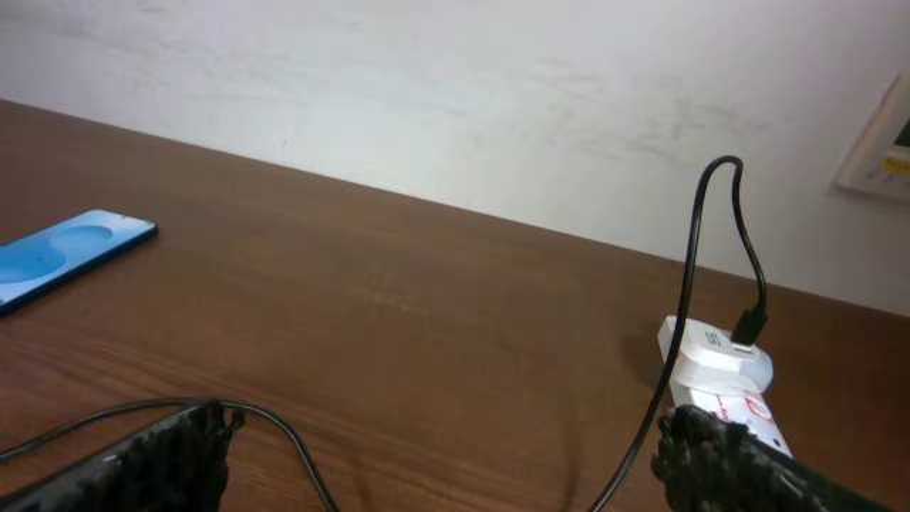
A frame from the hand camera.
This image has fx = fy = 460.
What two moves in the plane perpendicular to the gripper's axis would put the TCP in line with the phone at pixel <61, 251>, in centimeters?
33.3 cm to the left; 8.7 cm down
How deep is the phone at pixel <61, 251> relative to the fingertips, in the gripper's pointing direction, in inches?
11.0 in
